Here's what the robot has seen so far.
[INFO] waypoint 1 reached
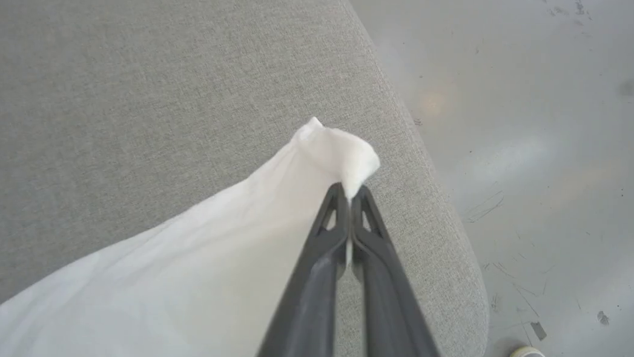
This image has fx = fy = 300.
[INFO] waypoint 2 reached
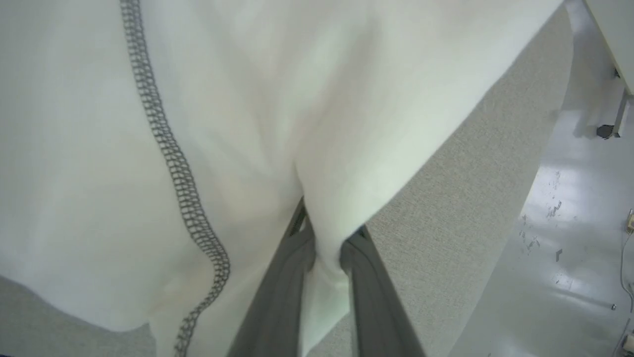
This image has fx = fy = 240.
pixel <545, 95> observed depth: 23.0 cm
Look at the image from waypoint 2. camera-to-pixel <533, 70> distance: 21.9 cm
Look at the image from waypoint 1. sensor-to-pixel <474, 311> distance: 22.5 cm
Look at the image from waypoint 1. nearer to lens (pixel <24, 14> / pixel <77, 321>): Pixel <77, 321>
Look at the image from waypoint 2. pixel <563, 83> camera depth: 24.2 cm
